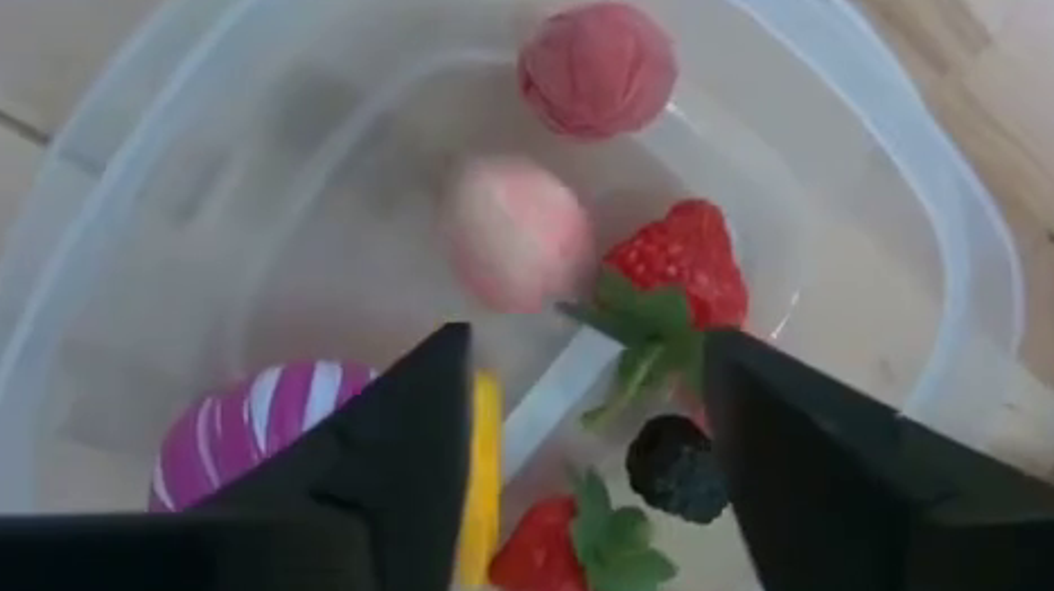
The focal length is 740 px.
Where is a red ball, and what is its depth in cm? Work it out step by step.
Position in the image: (596, 66)
Opposite edges: (549, 19), (651, 121)
Apparent size = sqrt((651 - 549)**2 + (121 - 19)**2) = 144 px
Actual size ~ 2.9 cm
Depth = focal length * actual size / apparent size = 740 * 2.9 / 144 = 14.9 cm
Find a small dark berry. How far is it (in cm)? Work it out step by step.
Position in the image: (673, 470)
Opposite edges: (638, 430), (721, 513)
Apparent size = sqrt((721 - 638)**2 + (513 - 430)**2) = 117 px
Actual size ~ 2.9 cm
Depth = focal length * actual size / apparent size = 740 * 2.9 / 117 = 18.3 cm
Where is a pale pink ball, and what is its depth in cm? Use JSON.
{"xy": [511, 233], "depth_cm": 14.4}
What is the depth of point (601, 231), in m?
0.18
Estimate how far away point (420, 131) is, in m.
0.16
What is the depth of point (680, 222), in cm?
15.9
